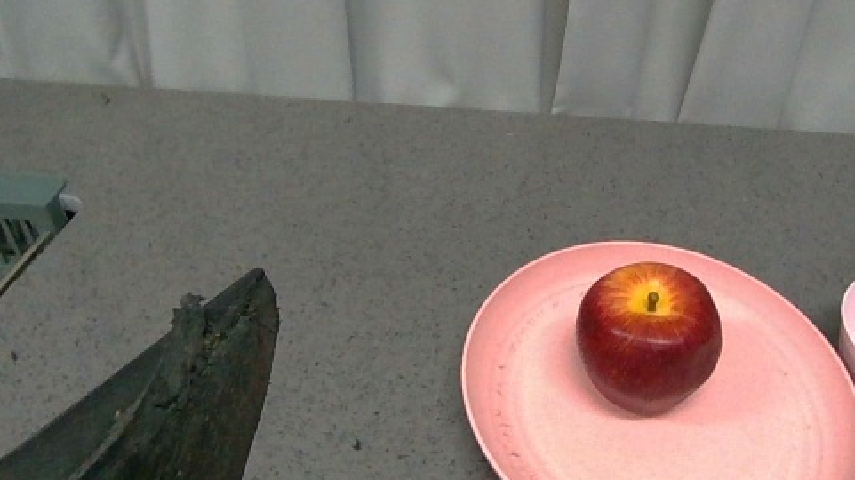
<question>To slide the apple to the nearest side edge of the photo, which way should it move, left or right?</question>
<answer>right</answer>
<question>If the image were rotated 180 degrees, which side would the apple be on, left or right?</question>
<answer>left</answer>
